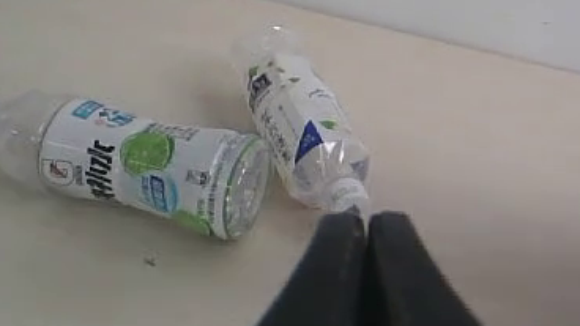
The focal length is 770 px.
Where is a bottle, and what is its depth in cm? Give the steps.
Location: (200, 178)
Edge pixels: (98, 198), (118, 111)
Span in the image = sqrt((118 - 98)**2 + (198 - 111)**2) = 89 px
True span ~ 5.9 cm
Depth = focal length * true span / span in the image = 770 * 5.9 / 89 = 51.0 cm
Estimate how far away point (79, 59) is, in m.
0.72
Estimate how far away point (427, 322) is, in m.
0.09
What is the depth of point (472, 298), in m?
0.49
